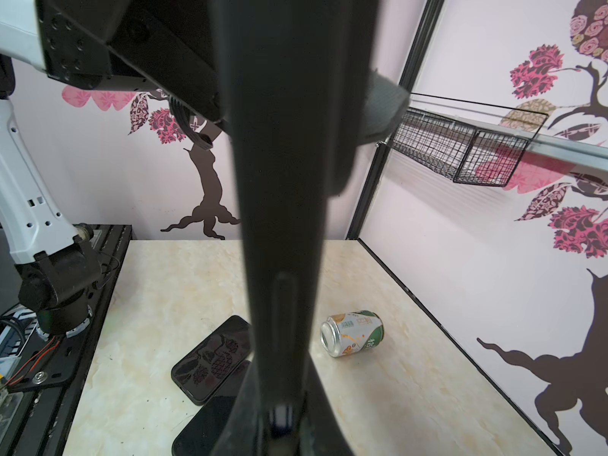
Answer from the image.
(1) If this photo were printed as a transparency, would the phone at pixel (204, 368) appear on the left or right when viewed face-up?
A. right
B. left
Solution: B
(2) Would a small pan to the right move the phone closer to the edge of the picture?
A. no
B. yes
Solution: B
